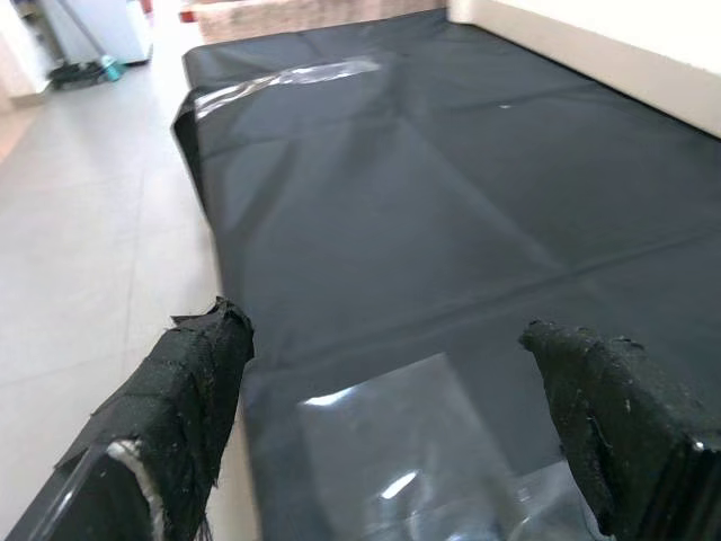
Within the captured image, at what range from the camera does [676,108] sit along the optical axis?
1.111 feet

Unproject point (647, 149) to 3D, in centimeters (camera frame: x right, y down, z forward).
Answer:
(19.5, -8.5, 31.2)

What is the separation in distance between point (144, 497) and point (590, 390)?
0.234 ft

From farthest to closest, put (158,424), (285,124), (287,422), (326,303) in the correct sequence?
1. (285,124)
2. (326,303)
3. (287,422)
4. (158,424)

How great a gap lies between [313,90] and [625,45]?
0.876 feet

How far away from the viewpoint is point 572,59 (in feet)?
1.401

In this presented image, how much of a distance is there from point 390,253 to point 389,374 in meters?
0.075

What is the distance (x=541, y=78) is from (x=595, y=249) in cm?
25.2

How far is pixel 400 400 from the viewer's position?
18.0 centimetres

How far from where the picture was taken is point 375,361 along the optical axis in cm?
19.3

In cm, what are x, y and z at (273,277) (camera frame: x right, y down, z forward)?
(-4.4, 0.2, 22.8)

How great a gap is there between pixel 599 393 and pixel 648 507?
0.017 metres

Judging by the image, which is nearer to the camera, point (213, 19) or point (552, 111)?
point (552, 111)

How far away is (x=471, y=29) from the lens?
0.567 meters

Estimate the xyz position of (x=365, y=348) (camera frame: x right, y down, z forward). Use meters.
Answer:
(0.001, 0.033, 0.198)

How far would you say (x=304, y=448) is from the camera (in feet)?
0.536

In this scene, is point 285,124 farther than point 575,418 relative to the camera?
Yes

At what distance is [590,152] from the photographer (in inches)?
12.32

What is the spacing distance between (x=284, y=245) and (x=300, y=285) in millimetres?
34

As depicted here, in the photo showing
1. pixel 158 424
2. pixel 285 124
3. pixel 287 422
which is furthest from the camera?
pixel 285 124

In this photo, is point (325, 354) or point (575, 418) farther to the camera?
point (325, 354)

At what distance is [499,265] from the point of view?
0.232 meters

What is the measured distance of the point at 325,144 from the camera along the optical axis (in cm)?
33.3
